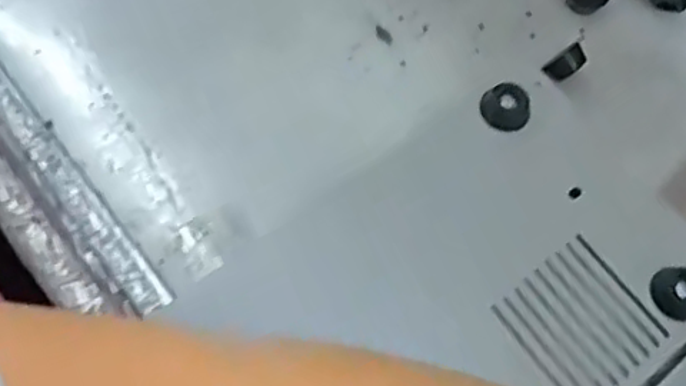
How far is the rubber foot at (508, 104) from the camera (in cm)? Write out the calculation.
Opposite edges: (479, 107), (530, 107)
Real size ≈ 2.7 cm
Apparent size = 530 - 479 = 51 px
Focal length ≈ 830 px
Distance = focal length × real size / apparent size = 830 × 2.7 / 51 = 43.9 cm
